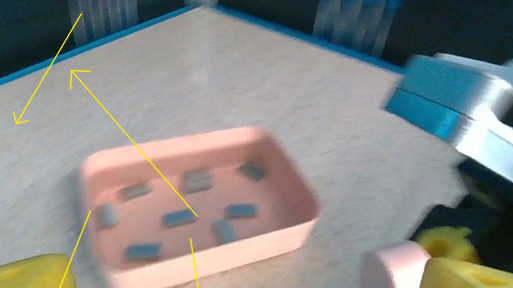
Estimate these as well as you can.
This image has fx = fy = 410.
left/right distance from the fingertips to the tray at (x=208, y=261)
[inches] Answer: Left by 1.1 inches.
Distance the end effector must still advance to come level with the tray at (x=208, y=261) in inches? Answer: 6.1 inches.
